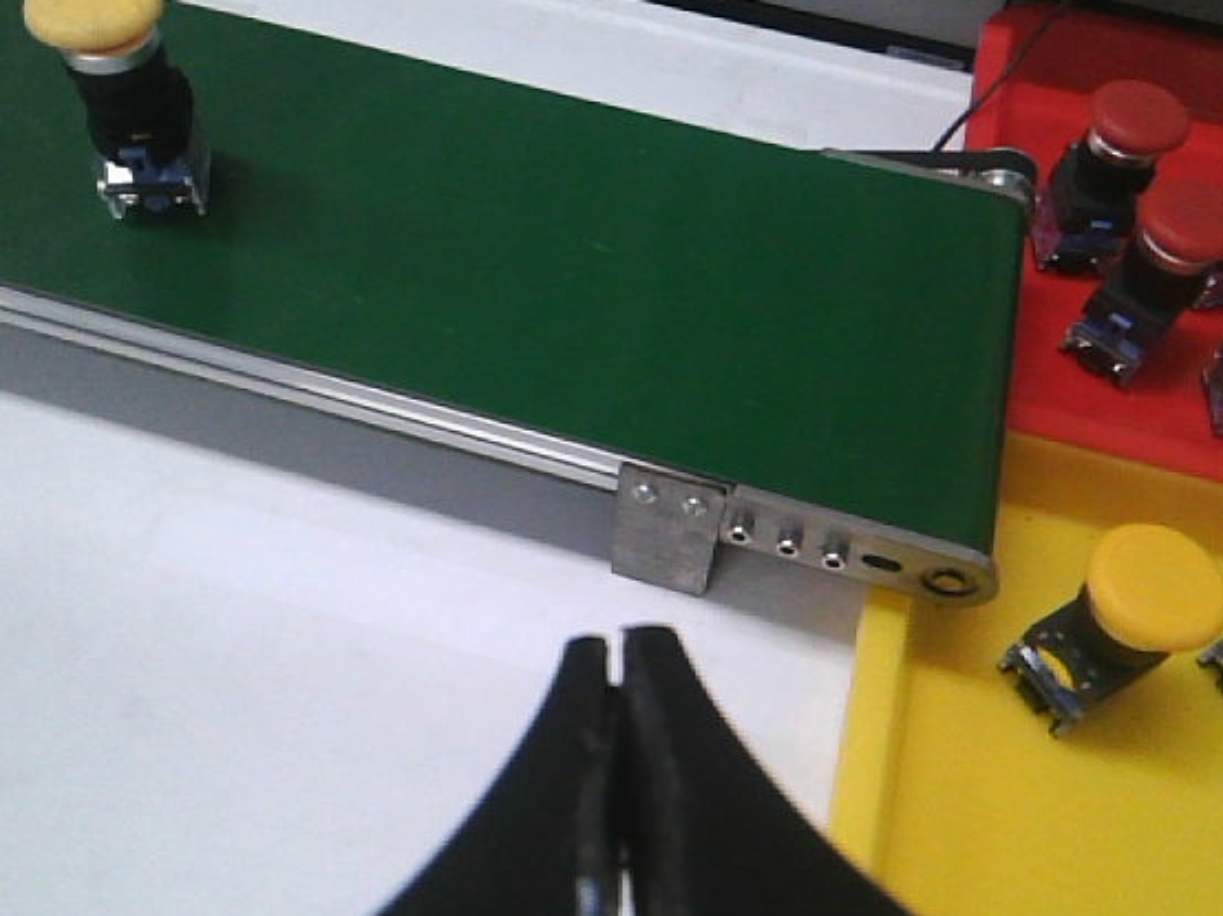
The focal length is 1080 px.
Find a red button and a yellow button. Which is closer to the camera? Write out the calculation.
Red button: at (1140, 120), depth ≈ 40.8 cm
Yellow button: at (1155, 588), depth ≈ 29.7 cm
Depths: 29.7 < 40.8
Closer to the camera: yellow button
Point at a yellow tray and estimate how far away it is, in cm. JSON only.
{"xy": [1151, 842], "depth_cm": 33.4}
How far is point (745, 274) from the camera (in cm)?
36.6
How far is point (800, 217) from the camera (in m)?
0.38
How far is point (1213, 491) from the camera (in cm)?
37.6
